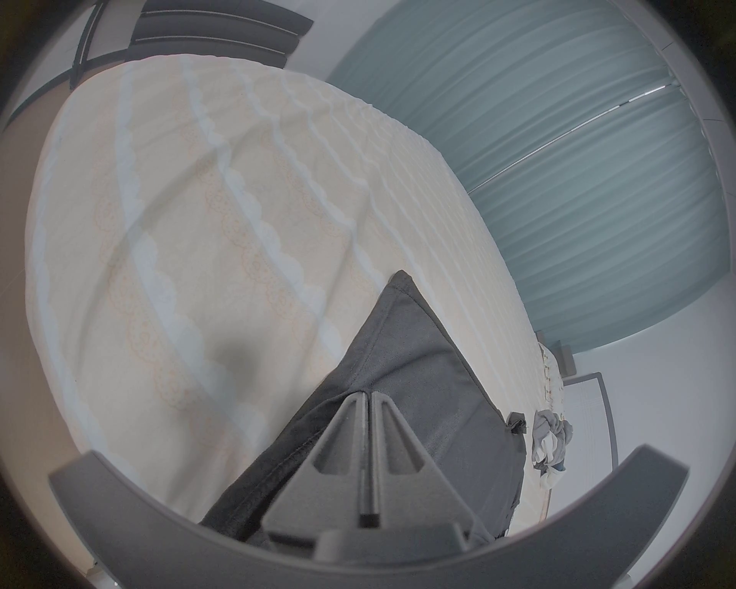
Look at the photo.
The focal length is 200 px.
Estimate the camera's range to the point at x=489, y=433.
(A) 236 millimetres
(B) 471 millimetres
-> (A)
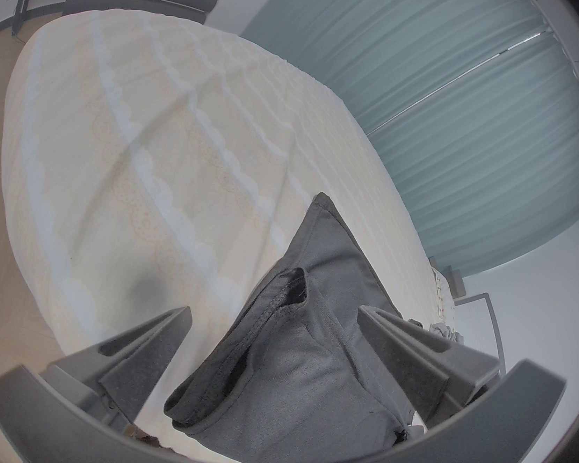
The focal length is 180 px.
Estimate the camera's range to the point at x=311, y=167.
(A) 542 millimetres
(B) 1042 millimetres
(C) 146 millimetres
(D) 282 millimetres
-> (D)
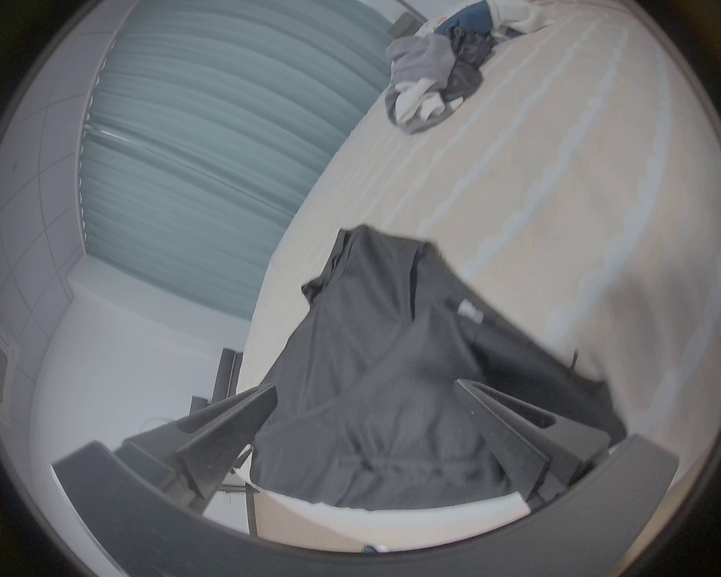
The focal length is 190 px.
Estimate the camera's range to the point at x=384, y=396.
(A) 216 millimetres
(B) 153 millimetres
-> (B)
